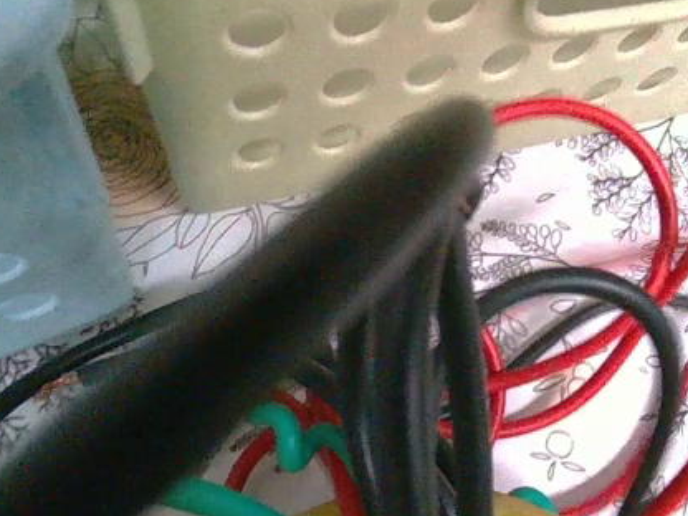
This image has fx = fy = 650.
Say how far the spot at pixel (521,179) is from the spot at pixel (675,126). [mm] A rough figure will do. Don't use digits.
Forty-nine millimetres.
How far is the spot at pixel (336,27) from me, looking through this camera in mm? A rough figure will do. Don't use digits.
Ninety-three millimetres.
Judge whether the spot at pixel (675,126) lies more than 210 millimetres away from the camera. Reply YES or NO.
NO.
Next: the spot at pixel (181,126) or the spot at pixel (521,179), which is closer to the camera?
The spot at pixel (181,126).
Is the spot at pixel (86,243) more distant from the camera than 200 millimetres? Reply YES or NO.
NO.
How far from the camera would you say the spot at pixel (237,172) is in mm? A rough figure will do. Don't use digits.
One hundred twenty-two millimetres.
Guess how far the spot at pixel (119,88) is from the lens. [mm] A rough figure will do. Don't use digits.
One hundred fifty-one millimetres.
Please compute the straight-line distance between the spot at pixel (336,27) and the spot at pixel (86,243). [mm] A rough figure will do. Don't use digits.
Forty-seven millimetres.
